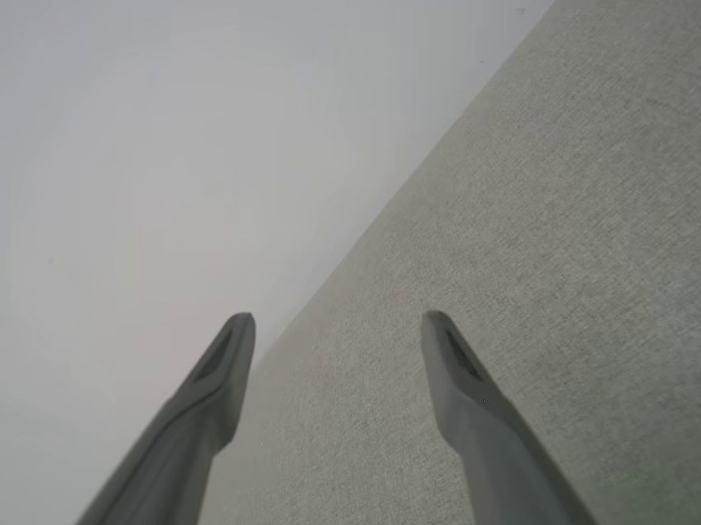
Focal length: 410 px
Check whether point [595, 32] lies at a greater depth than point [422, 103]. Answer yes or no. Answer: no
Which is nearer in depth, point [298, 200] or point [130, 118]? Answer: point [130, 118]
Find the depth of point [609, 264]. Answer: 181 mm
